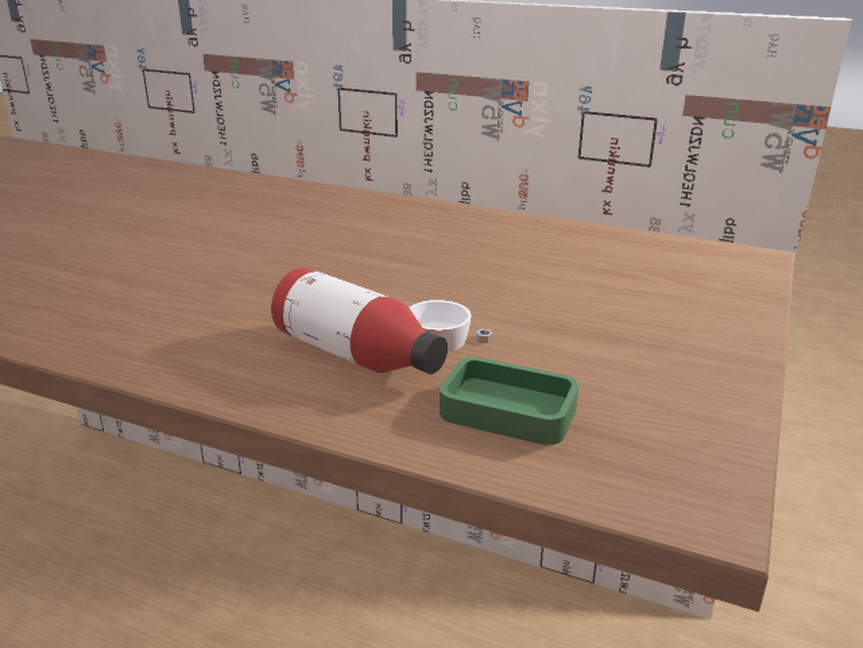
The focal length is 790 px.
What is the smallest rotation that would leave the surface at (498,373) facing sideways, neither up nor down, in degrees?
1 deg
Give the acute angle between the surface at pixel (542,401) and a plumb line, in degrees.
90 deg
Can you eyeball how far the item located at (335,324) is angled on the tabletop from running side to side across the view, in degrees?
38 deg
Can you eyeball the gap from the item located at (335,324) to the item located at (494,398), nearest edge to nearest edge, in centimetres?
1.1cm
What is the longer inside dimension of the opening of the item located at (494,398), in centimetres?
8.3cm
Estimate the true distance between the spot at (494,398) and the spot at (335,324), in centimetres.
13.7cm
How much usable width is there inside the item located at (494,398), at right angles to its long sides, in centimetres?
5.3cm
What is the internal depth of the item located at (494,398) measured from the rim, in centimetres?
1.6cm
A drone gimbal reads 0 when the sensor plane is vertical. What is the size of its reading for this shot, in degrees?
27 deg
